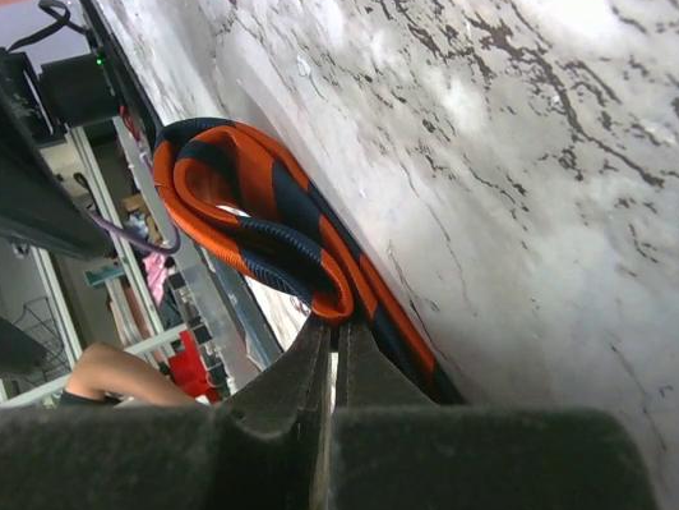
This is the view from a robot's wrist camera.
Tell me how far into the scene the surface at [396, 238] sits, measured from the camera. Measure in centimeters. 12 centimeters.
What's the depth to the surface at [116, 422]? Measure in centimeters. 3 centimeters.
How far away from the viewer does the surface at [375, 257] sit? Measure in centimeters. 13 centimeters.
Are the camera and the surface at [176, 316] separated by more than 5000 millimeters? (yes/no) No.
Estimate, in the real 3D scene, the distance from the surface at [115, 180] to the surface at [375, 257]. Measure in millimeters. 2751 millimeters.
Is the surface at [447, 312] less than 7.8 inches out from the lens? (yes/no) Yes.
